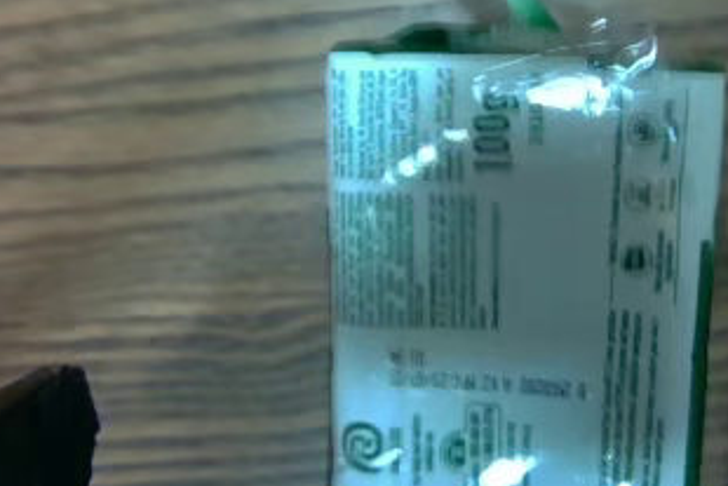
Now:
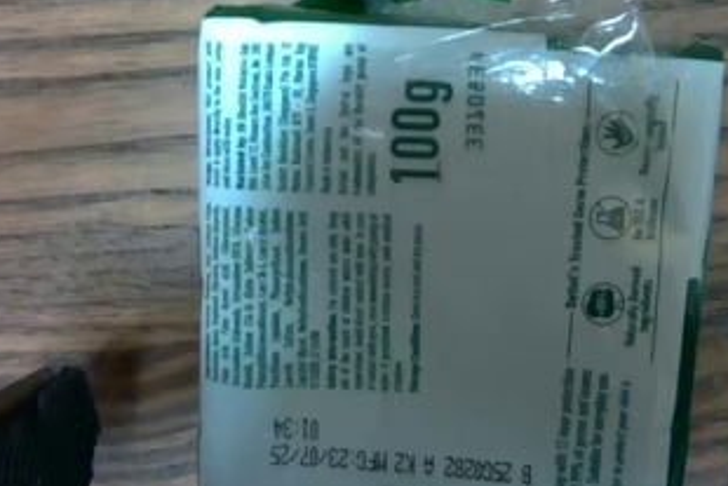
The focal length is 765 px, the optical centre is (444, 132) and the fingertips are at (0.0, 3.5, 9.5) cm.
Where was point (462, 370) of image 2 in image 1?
[532, 312]
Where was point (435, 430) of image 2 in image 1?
[512, 358]
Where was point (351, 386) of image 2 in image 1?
[447, 325]
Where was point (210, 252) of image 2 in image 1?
[338, 226]
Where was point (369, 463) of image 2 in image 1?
[462, 383]
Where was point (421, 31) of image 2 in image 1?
[493, 57]
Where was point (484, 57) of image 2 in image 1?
[541, 75]
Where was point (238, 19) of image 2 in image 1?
[355, 53]
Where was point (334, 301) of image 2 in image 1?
[433, 261]
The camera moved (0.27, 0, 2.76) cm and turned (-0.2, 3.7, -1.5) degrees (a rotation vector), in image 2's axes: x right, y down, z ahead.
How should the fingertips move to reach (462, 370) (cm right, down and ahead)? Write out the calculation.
In image 1: (532, 312)
Lens distortion: small
Without the rotation = (532, 312) rotated by (0.2, -3.7, 1.5) degrees = (478, 310)
Disparity in y = 310 - 370 = -60 px
Pixels from centre = 310 - 132 = 178 px
Depth = (focal length * move down - pixels from centre * move ahead) / disparity = (765 * 0 - 178 * 2.76) / (-60) = (0 - 491.28) / (-60) = -491.28 / (-60) = 8.2 cm
Right of the camera = (x - centre x) * depth / focal length = (462 - 444) * 8.2 / 765 = 0.2 cm
Down from the camera = (y - centre y) * depth / focal length = (370 - 132) * 8.2 / 765 = 2.6 cm
Offset = (right, down, depth) - fingertips = (0.2, 2.6, 8.2) - (0.0, 3.5, 9.5) = (0.2, -0.9, -1.3) cm
If I closed now, would that point be between the fingertips? maybe
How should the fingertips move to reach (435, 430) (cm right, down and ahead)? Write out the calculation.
In image 1: (512, 358)
Lens distortion: small
Without the rotation = (512, 358) rotated by (0.2, -3.7, 1.5) degrees = (457, 355)
Disparity in y = 355 - 430 = -75 px
Pixels from centre = 355 - 132 = 223 px
Depth = (focal length * move down - pixels from centre * move ahead) / disparity = (765 * 0 - 223 * 2.76) / (-75) = (0 - 615.48) / (-75) = -615.48 / (-75) = 8.2 cm
Right of the camera = (x - centre x) * depth / focal length = (435 - 444) * 8.2 / 765 = -0.1 cm
Down from the camera = (y - centre y) * depth / focal length = (430 - 132) * 8.2 / 765 = 3.2 cm
Offset = (right, down, depth) - fingertips = (-0.1, 3.2, 8.2) - (0.0, 3.5, 9.5) = (-0.1, -0.3, -1.3) cm
If I closed now, would that point be between the fingertips? yes
